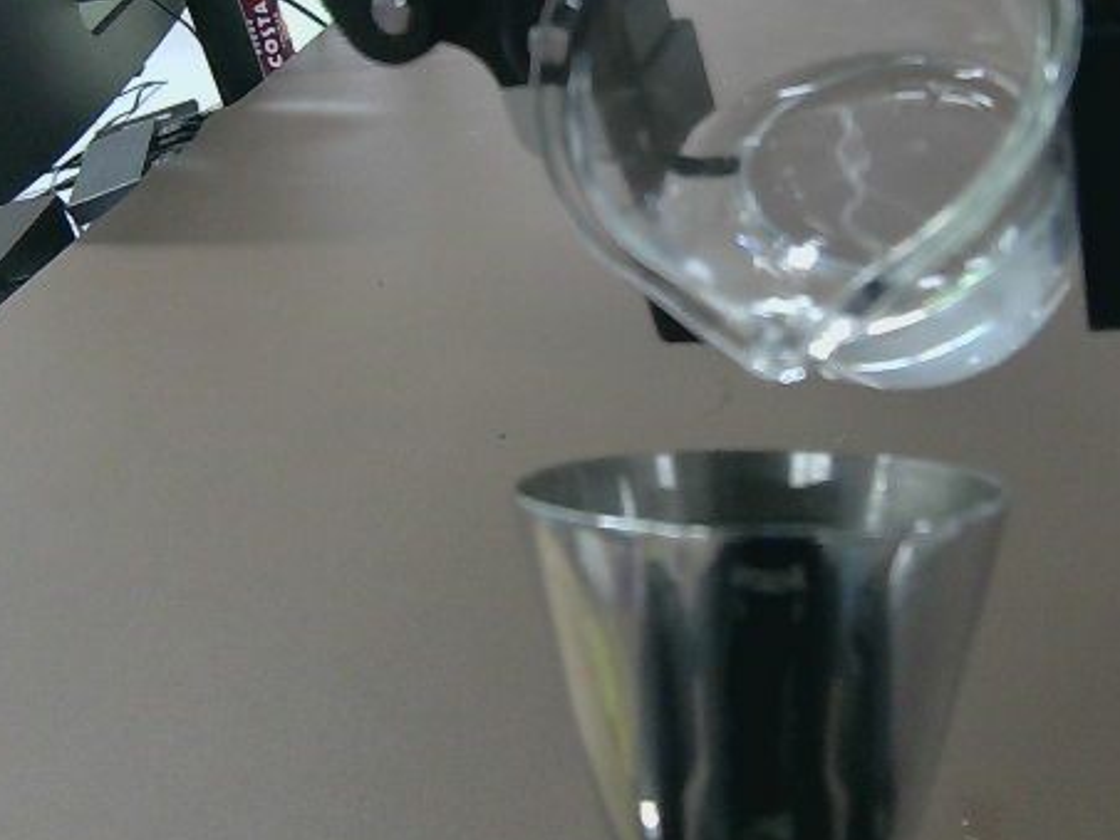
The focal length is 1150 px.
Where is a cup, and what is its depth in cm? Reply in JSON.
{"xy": [806, 35], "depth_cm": 13.3}
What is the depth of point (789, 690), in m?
0.106
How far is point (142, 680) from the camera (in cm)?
40.6
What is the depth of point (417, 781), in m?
0.355
